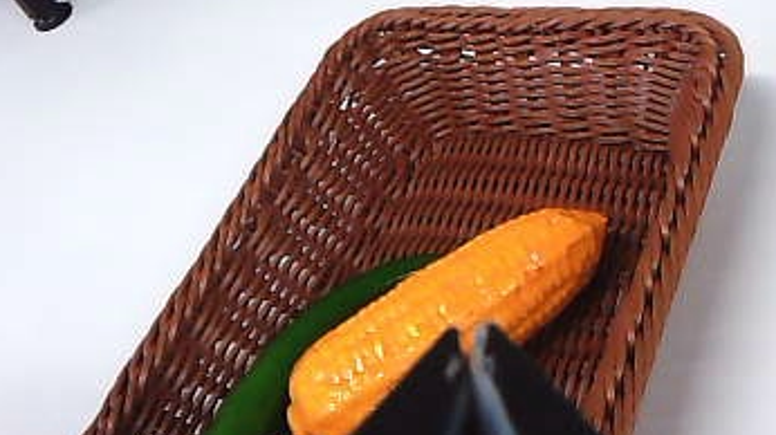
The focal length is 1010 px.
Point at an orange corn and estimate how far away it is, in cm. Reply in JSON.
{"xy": [512, 279], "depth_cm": 36.6}
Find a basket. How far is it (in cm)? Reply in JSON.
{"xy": [442, 122], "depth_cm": 48.6}
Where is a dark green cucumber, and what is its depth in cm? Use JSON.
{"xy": [247, 420], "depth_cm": 37.0}
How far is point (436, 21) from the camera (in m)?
0.462
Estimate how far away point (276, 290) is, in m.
0.426
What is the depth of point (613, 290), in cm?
40.6
